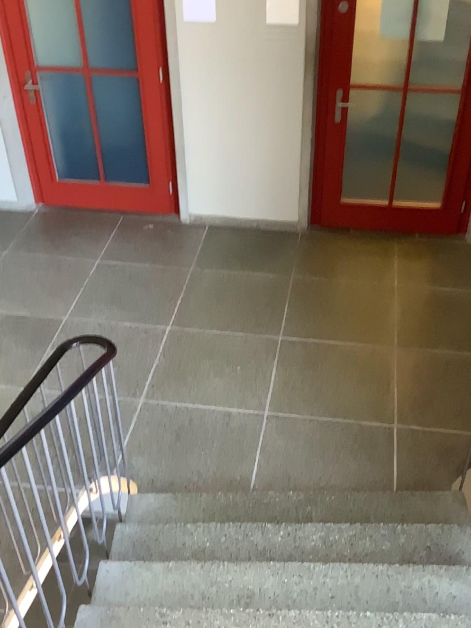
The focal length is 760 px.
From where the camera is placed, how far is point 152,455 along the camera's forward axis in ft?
13.1

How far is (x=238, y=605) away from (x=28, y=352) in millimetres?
2462

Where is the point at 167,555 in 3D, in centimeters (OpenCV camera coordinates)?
(-28, 98, 308)

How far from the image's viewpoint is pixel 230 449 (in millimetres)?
4027

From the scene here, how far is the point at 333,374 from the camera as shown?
4.48 meters

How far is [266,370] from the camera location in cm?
452

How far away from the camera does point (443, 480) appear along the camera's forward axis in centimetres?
388

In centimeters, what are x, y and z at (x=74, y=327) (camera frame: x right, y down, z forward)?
(-102, 9, 485)

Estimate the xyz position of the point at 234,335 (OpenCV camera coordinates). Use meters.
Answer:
(-0.01, 0.13, 4.80)

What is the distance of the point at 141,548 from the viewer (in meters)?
3.16

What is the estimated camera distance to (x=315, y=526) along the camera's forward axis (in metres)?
3.34

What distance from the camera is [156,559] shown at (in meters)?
3.06

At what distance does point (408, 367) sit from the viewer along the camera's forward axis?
446 centimetres
